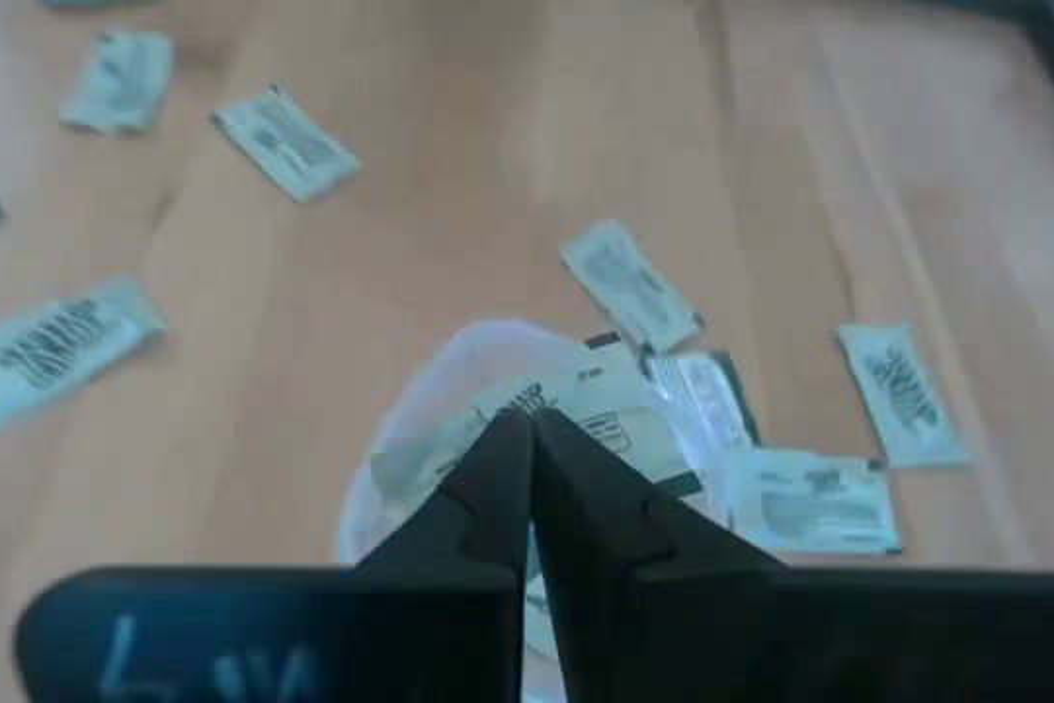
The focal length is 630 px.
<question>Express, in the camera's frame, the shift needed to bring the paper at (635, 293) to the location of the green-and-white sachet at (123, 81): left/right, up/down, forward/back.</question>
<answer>Left: 217 mm / up: 94 mm / forward: 17 mm.</answer>
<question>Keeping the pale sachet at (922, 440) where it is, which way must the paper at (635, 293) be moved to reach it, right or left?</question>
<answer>Right.</answer>
